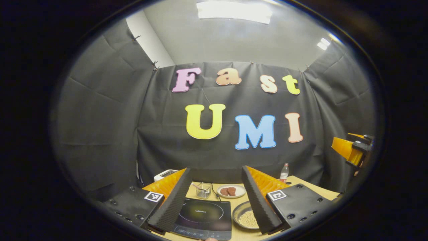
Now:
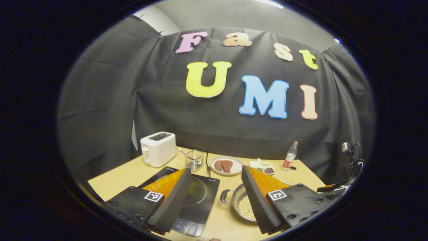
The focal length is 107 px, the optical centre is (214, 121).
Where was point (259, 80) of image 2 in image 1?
[250, 118]
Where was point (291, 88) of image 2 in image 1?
[277, 120]
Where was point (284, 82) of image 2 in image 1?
[271, 115]
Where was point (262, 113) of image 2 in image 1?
[254, 146]
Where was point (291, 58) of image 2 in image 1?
[275, 89]
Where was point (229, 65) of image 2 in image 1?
[223, 107]
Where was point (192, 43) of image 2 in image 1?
[187, 81]
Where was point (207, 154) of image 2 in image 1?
[212, 184]
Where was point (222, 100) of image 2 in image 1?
[220, 139]
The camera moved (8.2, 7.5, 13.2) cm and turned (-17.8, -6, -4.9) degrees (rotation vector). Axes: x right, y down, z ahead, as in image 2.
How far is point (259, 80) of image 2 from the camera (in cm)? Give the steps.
Match in image 1: (250, 118)
Lens distortion: too large to triangulate
Depth by eye ≈ 69.6 cm
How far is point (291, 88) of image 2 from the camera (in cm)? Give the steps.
Match in image 1: (277, 120)
Lens distortion: too large to triangulate
Depth by eye ≈ 65.0 cm
